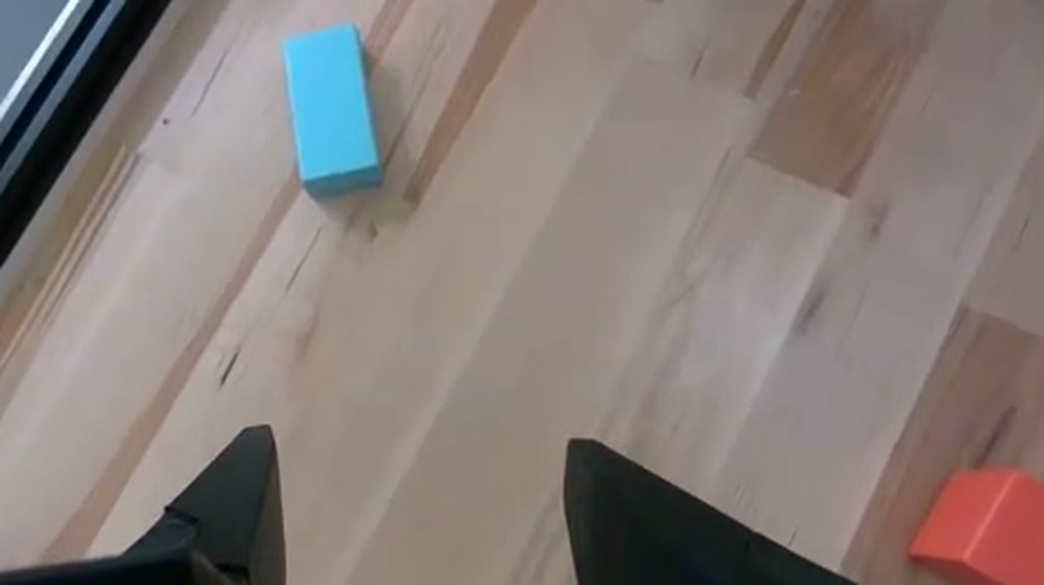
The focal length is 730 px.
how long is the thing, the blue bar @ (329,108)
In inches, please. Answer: 2.5
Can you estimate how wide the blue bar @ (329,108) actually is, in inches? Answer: 1.2
